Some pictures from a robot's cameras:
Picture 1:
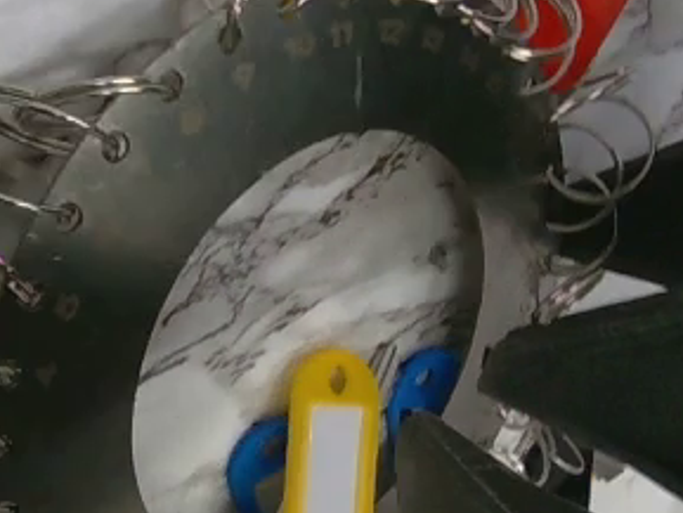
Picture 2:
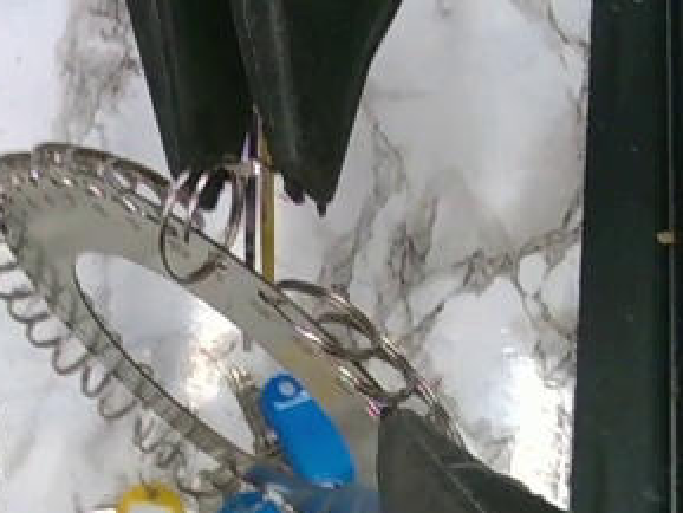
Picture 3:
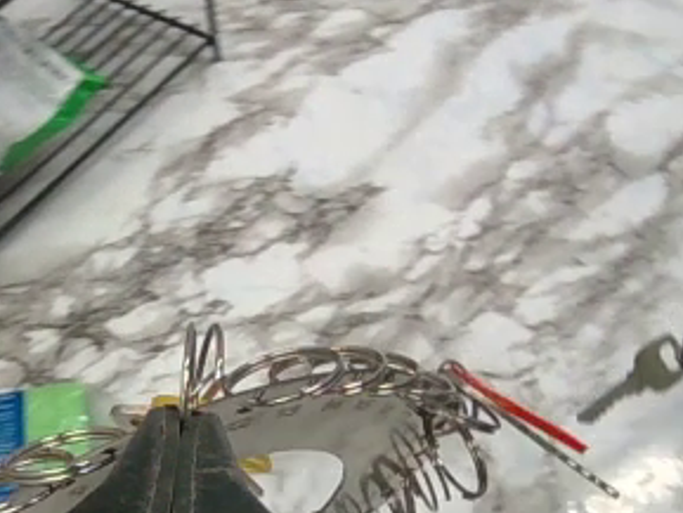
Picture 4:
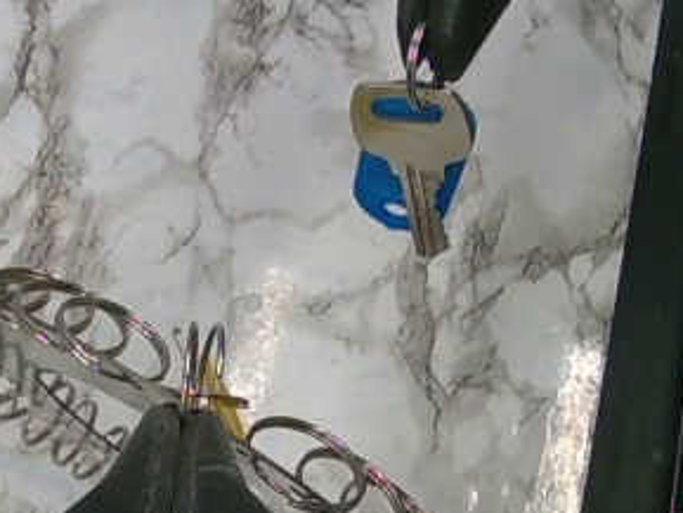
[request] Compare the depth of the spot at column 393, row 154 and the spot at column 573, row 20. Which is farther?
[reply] The spot at column 573, row 20, by depth.
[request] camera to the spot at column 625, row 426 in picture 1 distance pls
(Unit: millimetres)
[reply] The spot at column 625, row 426 in picture 1 sits about 163 mm away.
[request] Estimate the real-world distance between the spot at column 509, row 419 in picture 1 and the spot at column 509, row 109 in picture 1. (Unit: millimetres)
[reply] 82 mm or so.
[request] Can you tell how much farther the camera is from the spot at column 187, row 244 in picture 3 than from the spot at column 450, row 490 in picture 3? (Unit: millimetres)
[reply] 84 mm.
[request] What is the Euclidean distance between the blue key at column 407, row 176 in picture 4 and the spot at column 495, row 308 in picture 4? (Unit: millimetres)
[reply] Roughly 227 mm.
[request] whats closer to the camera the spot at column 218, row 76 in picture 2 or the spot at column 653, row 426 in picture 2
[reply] Closer: the spot at column 218, row 76 in picture 2
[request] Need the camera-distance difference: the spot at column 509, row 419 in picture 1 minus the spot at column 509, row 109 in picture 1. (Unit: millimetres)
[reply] I'd say 46 mm.
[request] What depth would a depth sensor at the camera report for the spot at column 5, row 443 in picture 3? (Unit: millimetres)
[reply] I'd estimate 388 mm.
